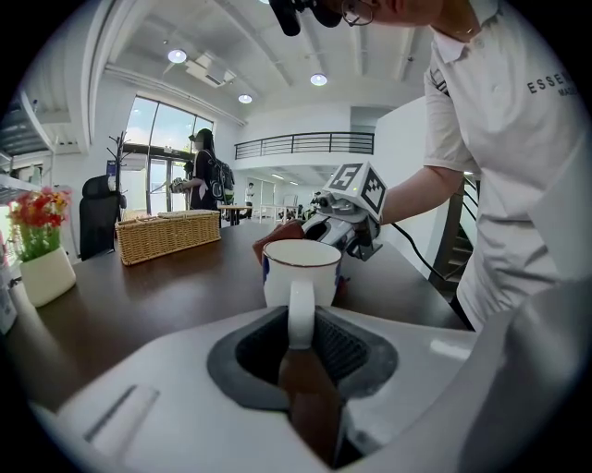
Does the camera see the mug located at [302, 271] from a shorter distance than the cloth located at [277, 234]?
Yes.
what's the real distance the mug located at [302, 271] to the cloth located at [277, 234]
98 mm.
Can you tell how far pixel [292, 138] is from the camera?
5005 mm.
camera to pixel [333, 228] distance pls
200 mm.
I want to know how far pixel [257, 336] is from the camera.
71 mm.
